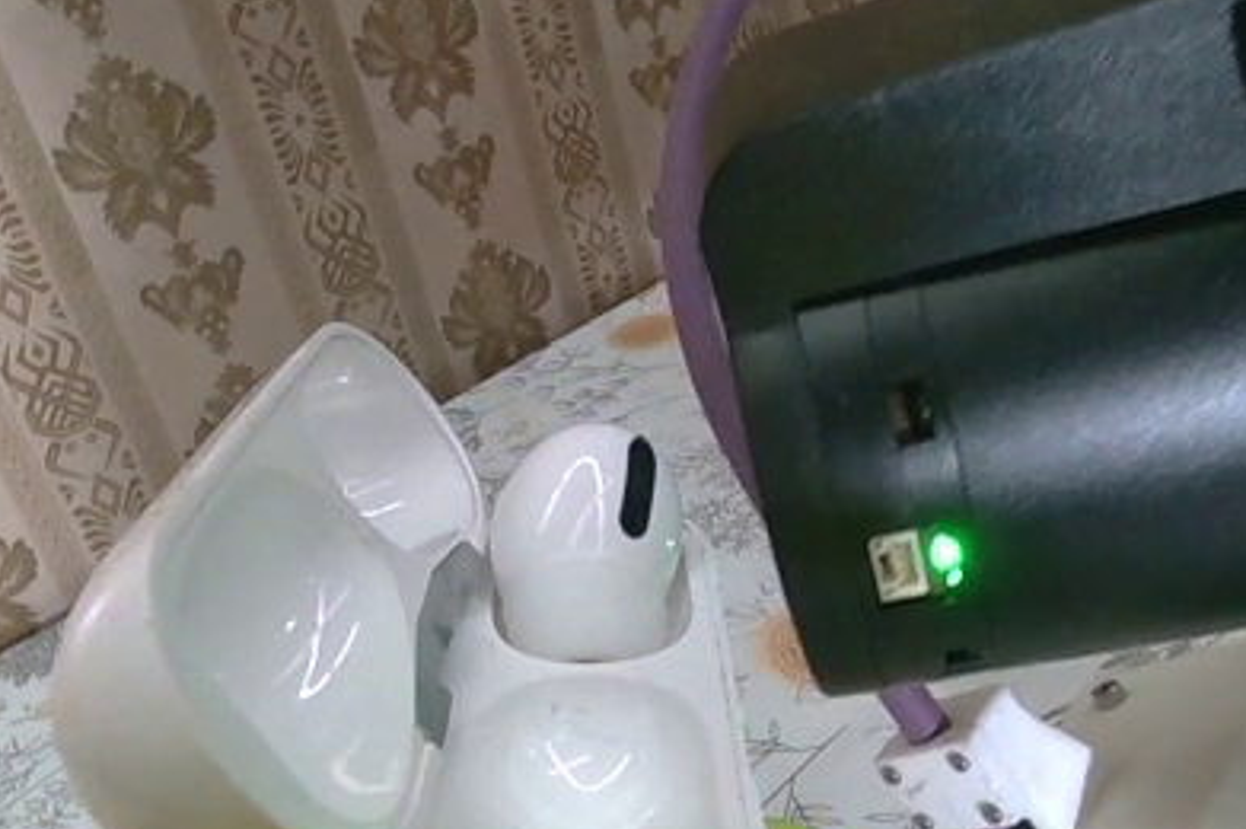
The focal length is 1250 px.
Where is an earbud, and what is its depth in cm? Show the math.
Location: (591, 521)
Edge pixels: (492, 543), (683, 543)
Span in the image = 683 - 492 = 191 px
True span ≈ 1.5 cm
Depth = focal length × true span / span in the image = 1250 × 1.5 / 191 = 9.8 cm
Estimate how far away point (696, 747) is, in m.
0.070
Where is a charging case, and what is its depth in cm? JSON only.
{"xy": [291, 699], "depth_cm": 6.3}
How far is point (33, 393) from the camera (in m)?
0.497
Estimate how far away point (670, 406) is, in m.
0.541
